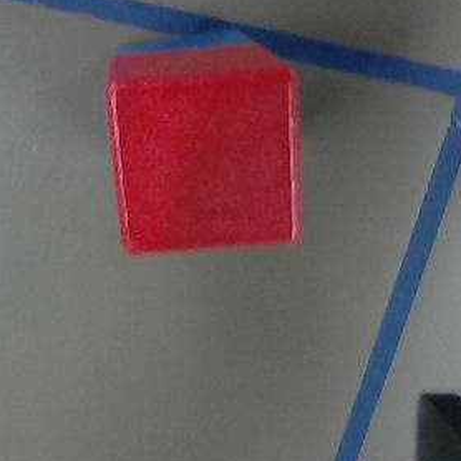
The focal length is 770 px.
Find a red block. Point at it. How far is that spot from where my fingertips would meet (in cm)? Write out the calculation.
Where the fingertips would meet: at (178, 417), depth: about 16.0 cm
Red block: at (204, 156), depth: about 20.1 cm
Forward = object depth - fingertip depth = 20.1 - 16.0 = 4.1 cm
Right of the fingertips: about 1.0 cm
Down from the fingertips: about -5.3 cm
Total distance = sqrt(forward^2 + right^2 + down^2) = sqrt(4.1^2 + 1.0^2 + (-5.3)^2) = 6.8 cm
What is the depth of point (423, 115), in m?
0.298
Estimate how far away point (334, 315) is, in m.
0.322
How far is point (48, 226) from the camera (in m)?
0.311
